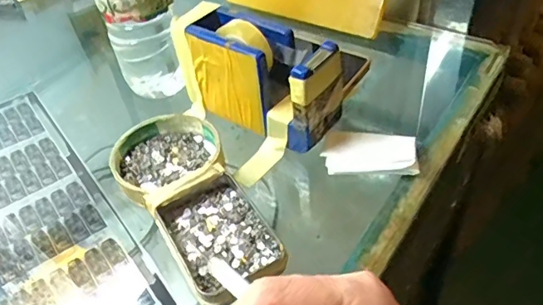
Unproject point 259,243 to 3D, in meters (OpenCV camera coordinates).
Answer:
(-0.008, 0.059, 0.317)

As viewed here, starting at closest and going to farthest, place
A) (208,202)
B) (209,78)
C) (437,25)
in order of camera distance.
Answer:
1. (208,202)
2. (209,78)
3. (437,25)

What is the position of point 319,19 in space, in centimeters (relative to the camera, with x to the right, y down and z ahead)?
(5.1, -14.3, 52.4)

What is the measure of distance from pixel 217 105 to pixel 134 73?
0.090 m

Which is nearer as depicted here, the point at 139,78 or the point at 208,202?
the point at 208,202

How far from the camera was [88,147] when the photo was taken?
2.258 ft

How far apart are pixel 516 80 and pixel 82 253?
2.655 feet

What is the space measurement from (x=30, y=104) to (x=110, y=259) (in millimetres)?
226

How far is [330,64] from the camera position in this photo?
1.139 ft

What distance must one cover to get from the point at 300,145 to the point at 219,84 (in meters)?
0.083

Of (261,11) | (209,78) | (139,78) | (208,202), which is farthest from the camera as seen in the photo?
(261,11)

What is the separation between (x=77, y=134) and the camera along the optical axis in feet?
2.336

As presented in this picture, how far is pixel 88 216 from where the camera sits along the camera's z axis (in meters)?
0.347

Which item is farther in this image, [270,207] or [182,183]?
[270,207]

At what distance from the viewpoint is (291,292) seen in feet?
0.585

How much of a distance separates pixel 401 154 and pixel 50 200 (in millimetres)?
264

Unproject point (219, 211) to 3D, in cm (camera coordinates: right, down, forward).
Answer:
(-3.7, 4.2, 34.3)

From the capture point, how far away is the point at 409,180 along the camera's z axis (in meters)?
0.359

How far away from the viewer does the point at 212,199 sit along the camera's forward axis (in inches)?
13.96

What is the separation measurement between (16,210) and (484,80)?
400 mm

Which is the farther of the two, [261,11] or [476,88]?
[261,11]

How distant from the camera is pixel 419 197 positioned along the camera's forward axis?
35.1 centimetres

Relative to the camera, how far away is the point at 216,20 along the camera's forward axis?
40.1 centimetres
